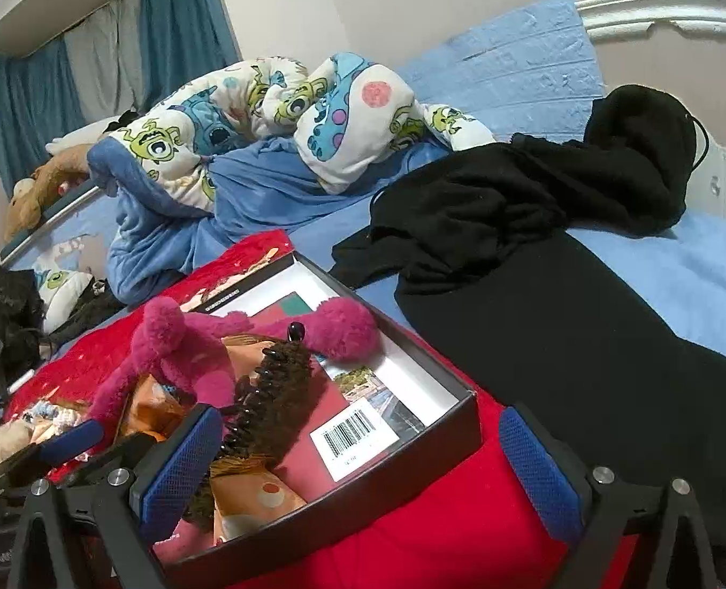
Query: Of the magenta plush toy at (184, 348) and the open box at (415, 459), which is a longer way from the camera?
Result: The magenta plush toy.
Query: Guess how far point (180, 191) is from the lens. [millimetres]
Result: 763 millimetres.
Query: Is point (244, 69) more distant from the camera than 400 millimetres? Yes or no?
Result: Yes.
Query: i need the depth for point (393, 254)
[millimetres]
Result: 391 millimetres.
